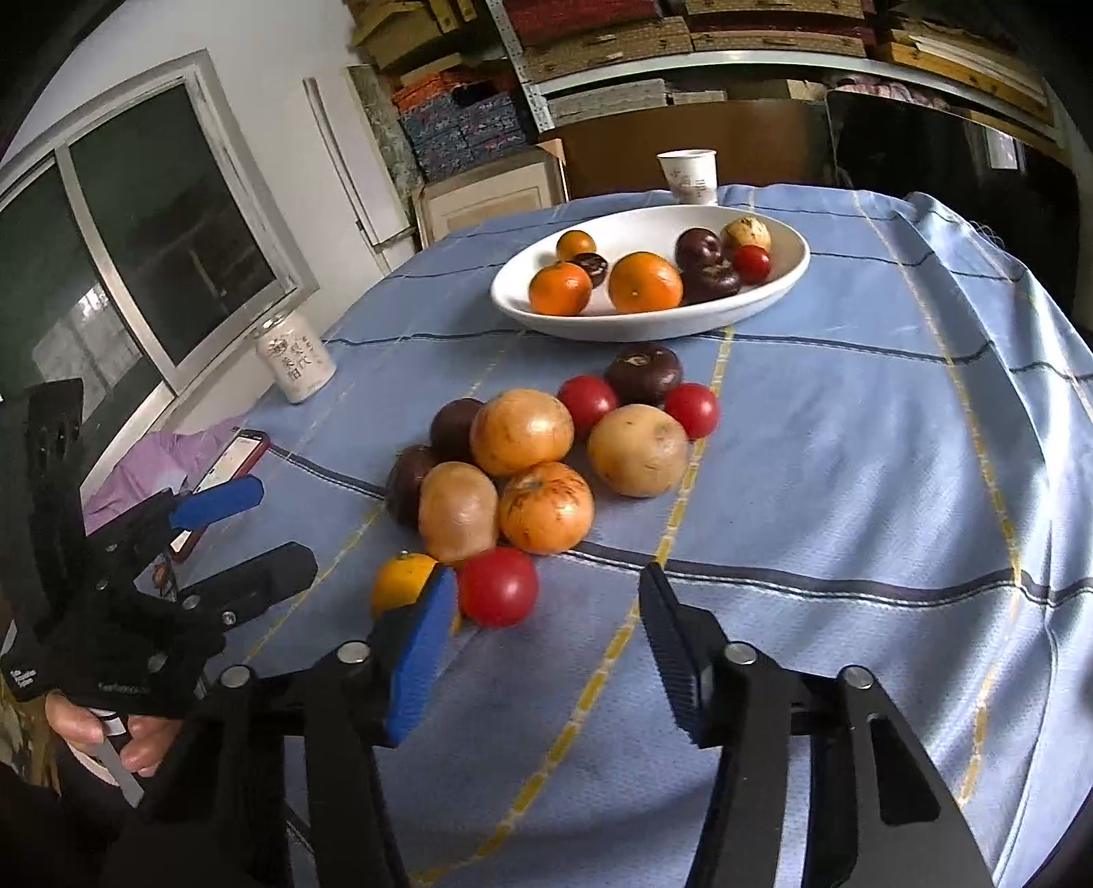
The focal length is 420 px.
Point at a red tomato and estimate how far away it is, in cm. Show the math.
Pixel: (496, 585)
Opposite edges: (496, 546), (501, 627)
Span in pixels = √((501 - 496)² + (627 - 546)²) = 81 px
Physical span ≈ 3.0 cm
Depth = focal length × physical span / span in pixels = 420 × 3.0 / 81 = 15.6 cm
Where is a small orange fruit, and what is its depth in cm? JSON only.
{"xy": [400, 581], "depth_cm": 14.4}
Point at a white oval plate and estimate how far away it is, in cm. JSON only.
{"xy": [785, 287], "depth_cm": 20.9}
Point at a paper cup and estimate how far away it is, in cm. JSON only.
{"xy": [690, 176], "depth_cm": 39.0}
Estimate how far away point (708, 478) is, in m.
0.178
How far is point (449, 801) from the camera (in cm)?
10.5
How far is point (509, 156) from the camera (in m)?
1.182
